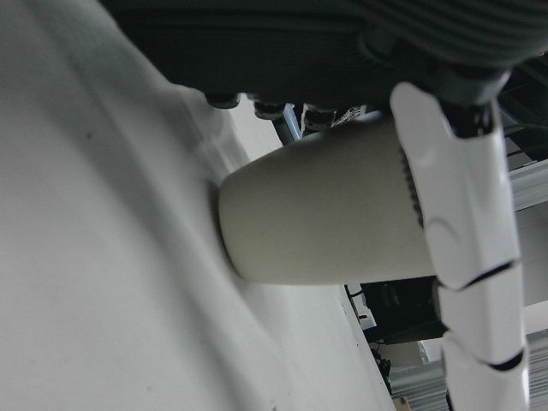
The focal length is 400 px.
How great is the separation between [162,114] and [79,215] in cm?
7.7

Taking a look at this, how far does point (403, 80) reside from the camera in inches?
3.22

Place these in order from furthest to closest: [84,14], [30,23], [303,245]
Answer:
1. [303,245]
2. [84,14]
3. [30,23]

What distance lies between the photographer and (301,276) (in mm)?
155

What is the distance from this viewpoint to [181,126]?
16.8cm

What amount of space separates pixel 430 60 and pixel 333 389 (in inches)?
10.90

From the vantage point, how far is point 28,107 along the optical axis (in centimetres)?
8.1

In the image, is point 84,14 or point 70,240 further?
point 84,14

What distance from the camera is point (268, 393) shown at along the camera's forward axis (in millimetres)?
158

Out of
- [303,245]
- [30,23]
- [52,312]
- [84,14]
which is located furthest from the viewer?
[303,245]

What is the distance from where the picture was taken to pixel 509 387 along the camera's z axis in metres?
0.098

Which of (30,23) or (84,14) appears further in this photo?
(84,14)

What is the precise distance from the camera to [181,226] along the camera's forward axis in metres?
0.133

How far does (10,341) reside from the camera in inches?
2.35

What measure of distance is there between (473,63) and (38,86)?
8.7 cm

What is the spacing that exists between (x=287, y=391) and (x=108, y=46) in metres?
0.160

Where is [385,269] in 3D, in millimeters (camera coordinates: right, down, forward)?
(38, 23, 136)

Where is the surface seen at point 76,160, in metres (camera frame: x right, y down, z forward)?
(-0.046, -0.010, 0.091)

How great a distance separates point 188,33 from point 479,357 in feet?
0.330

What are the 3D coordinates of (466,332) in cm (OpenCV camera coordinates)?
(4.6, 3.1, 9.6)

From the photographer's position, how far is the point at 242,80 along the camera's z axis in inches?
3.81

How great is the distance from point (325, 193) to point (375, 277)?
0.041m

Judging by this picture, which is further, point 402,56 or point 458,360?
point 458,360
